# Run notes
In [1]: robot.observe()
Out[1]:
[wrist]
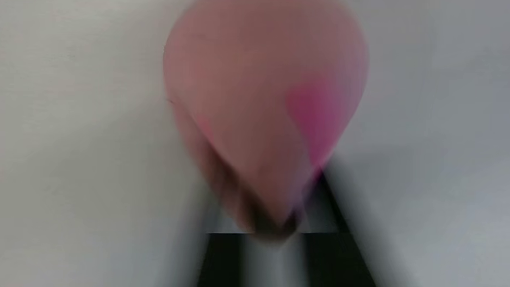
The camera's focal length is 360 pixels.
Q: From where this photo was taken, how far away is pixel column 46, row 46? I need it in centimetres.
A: 12.5
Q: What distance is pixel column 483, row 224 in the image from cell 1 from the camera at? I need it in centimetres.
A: 26.1
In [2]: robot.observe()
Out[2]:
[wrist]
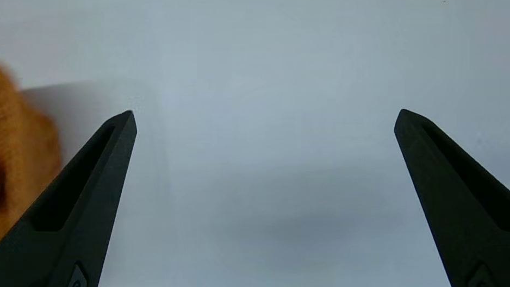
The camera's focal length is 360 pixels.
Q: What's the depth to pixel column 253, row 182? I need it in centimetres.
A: 33.0
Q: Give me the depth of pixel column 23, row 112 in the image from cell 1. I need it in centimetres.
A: 12.9
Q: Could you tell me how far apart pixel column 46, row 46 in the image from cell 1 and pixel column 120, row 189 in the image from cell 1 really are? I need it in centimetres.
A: 7.1
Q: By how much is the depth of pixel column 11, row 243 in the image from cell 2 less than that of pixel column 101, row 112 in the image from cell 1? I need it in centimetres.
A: 7.5
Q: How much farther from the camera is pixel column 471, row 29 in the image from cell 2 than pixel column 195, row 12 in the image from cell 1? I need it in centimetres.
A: 21.3
